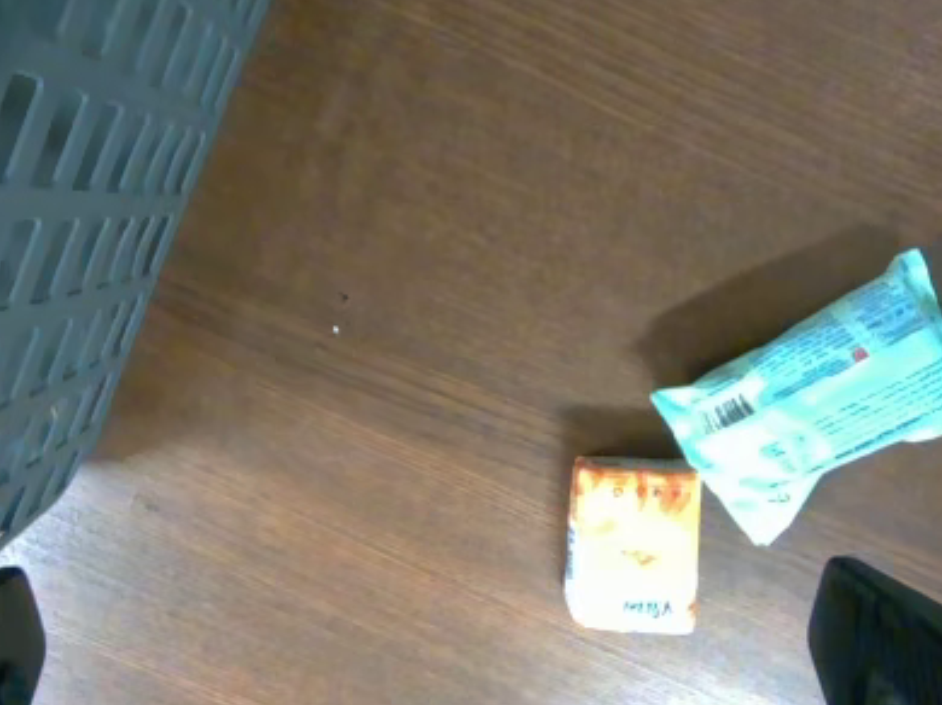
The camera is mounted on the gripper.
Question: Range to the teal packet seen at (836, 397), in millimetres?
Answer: 317 mm.

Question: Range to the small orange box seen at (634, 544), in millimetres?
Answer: 345 mm.

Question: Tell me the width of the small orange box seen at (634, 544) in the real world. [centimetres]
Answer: 5.8 cm.

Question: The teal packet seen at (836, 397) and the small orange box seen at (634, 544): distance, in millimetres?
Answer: 105 mm.

